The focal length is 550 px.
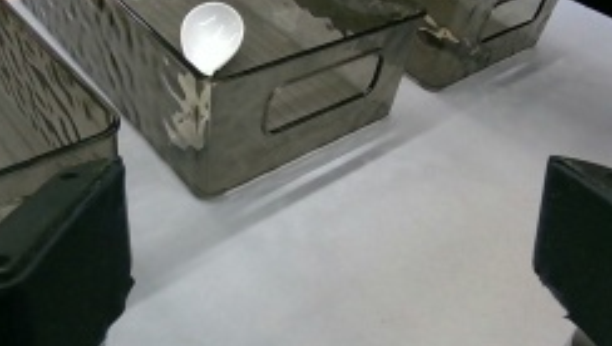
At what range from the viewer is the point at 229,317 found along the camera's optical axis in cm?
23.6

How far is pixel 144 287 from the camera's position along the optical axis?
24.0 cm

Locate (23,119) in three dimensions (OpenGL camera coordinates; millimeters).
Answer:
(-156, 30, -295)

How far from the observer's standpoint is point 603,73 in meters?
0.454

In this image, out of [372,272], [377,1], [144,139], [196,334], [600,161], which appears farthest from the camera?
[600,161]

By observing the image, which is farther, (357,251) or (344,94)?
(344,94)

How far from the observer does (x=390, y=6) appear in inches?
12.93

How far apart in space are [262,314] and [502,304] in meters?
0.115

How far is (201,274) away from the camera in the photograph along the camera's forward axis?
9.80 inches

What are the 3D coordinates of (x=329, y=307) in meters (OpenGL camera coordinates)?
(0.010, -0.060, -0.248)

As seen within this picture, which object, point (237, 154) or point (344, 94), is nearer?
point (237, 154)

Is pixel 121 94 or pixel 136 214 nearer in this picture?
pixel 136 214

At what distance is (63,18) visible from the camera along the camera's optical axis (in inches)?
13.20

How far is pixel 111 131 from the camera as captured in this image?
7.68 inches

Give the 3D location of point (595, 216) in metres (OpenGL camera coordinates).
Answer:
(0.044, -0.007, -0.084)

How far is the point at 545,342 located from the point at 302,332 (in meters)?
0.112

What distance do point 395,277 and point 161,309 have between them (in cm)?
11.0

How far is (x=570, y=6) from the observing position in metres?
0.550

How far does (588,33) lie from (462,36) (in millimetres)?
219

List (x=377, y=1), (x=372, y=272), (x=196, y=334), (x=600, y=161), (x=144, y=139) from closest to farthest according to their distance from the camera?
(x=196, y=334), (x=372, y=272), (x=144, y=139), (x=377, y=1), (x=600, y=161)

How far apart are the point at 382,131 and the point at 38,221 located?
0.292 metres

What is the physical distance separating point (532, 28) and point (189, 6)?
0.276m

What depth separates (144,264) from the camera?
0.814 ft
